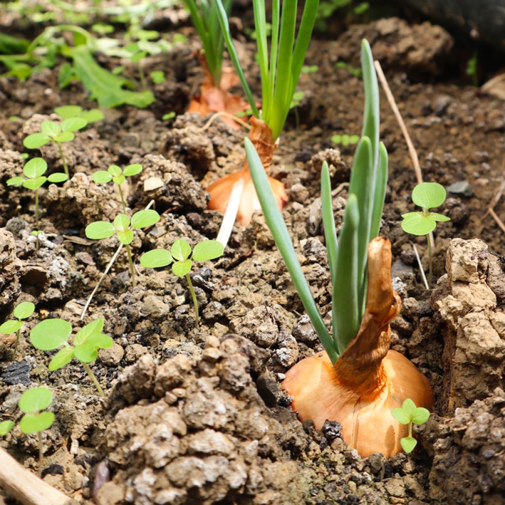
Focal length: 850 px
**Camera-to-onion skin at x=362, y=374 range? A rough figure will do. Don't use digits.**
Thirty centimetres

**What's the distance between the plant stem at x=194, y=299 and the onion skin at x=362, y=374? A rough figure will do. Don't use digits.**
Eight centimetres

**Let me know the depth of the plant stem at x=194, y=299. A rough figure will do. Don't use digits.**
Thirty-four centimetres

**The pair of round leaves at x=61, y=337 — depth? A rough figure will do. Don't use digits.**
Thirty centimetres

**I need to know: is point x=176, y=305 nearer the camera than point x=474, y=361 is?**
No

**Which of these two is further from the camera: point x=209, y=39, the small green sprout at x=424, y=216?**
Point x=209, y=39

